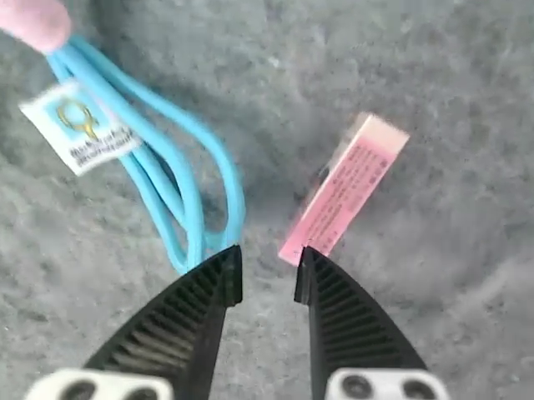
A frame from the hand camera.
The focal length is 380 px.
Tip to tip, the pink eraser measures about 61 millimetres.
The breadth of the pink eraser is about 17 millimetres.
